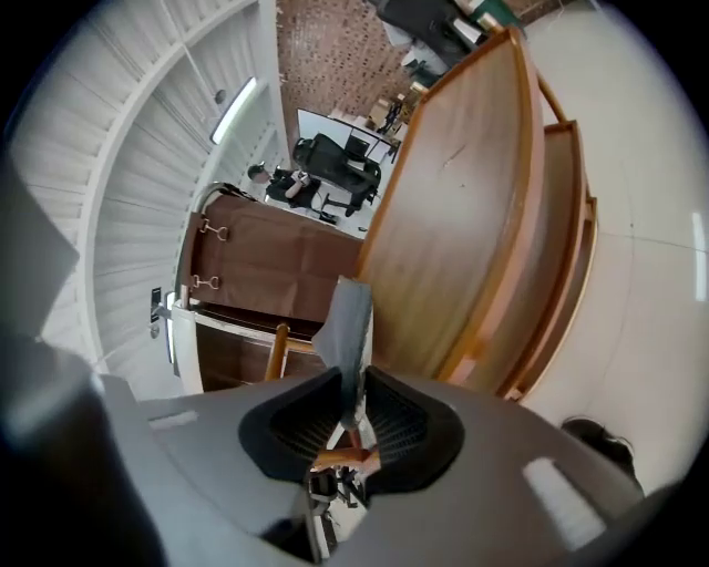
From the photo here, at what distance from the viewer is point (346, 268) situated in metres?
0.421

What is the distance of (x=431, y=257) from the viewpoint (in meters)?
0.167

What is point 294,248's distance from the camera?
0.375 metres

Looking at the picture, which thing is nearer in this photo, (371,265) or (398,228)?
(398,228)

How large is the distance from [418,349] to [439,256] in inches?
3.73

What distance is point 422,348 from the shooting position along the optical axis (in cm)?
14.8

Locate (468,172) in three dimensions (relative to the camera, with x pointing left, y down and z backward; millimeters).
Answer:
(-115, -114, -134)

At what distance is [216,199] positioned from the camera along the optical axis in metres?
0.304

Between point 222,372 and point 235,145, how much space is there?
3.857 meters

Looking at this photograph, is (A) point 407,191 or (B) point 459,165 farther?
(A) point 407,191

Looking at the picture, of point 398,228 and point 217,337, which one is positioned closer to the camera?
point 398,228

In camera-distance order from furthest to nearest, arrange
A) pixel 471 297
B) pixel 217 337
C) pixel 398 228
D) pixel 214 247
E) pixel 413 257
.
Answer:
pixel 217 337
pixel 214 247
pixel 398 228
pixel 413 257
pixel 471 297

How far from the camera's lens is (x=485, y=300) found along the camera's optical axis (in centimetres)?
10.1

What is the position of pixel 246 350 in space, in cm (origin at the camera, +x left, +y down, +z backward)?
(61.6, 38.1, -80.2)

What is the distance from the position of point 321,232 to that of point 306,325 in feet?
0.802

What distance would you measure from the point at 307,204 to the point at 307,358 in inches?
62.33

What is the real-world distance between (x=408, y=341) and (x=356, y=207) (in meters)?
1.786

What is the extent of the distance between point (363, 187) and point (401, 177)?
1.406 m

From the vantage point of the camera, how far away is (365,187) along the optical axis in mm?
1495

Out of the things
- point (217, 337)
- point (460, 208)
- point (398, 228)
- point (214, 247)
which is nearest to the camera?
point (460, 208)

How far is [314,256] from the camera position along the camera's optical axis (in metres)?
0.393

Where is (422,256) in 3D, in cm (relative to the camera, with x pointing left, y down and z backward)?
(-7.5, -3.0, -18.1)

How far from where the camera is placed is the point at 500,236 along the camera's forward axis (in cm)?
9.7
